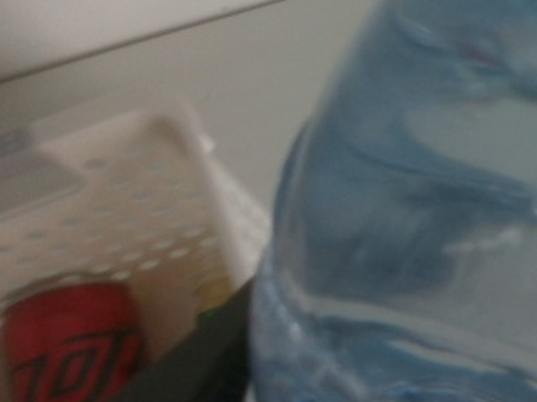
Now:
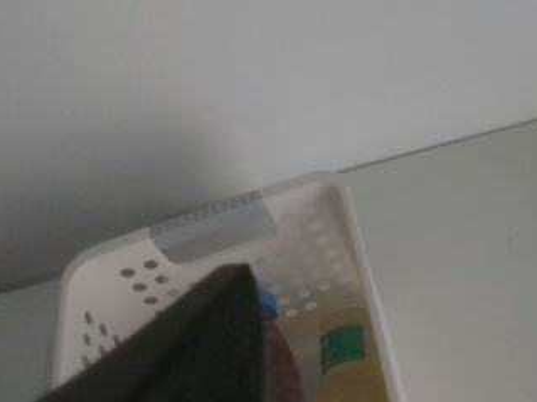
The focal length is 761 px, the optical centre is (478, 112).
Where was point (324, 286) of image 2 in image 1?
[193, 234]
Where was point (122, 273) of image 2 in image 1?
out of view
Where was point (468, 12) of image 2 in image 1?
out of view
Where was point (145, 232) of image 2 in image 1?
out of view
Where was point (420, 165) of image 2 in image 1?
[330, 15]
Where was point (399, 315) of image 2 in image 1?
hidden
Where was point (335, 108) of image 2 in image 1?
out of view
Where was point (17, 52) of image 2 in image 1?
out of view
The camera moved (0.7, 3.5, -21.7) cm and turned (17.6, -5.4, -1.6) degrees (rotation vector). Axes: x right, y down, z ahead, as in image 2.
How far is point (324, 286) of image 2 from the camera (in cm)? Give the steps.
In image 1: (193, 234)
Lens distortion: small
Corrected for the turn = (193, 234) rotated by (-17.6, 5.4, 1.6) degrees = (242, 478)
Shift in y = 478 − 286 = 192 px
Pixels from centre = 478 − 112 = 366 px
Depth = (focal length × move down − pixels from centre × move ahead) ÷ shift = (761 × 3.5 − 366 × (-21.7)) ÷ 192 = (2663.5 − (-7942.2)) ÷ 192 = 10605.7 ÷ 192 = 55.2 cm
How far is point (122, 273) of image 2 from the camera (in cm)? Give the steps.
In image 1: out of view, so can't triangulate
Depth ≈ 50.2 cm
